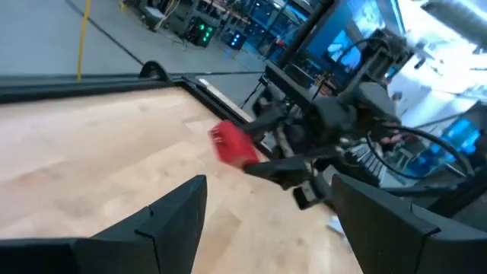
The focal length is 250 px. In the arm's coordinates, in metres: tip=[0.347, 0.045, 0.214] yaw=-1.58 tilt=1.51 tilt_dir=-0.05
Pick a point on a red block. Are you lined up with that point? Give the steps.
Red block: at (236, 151)
Going straight down, the gripper lands: below the image
Gap right in the image ≈ 0.018 m
Gap up in the image ≈ 0.152 m
Image right, in the arm's axes = (cos(yaw), sin(yaw)) = (cos(-1.58), sin(-1.58)) = (-0.009, -1.000)
Image up, in the arm's axes = (-sin(yaw), cos(yaw)) = (1.000, -0.009)
Move = gap right × image right + gap up × image up = 0.018 × (-0.009, -1.000) + 0.152 × (1.000, -0.009) = (0.152, -0.019) m
Target = tip + move = (0.347, 0.045) + (0.152, -0.019) = (0.499, 0.026) m
Distance to move = √(0.152² + (-0.019)²) = 0.153 m
Lined up (within 0.02 m)? 0.153 ≥ 0.02, so no
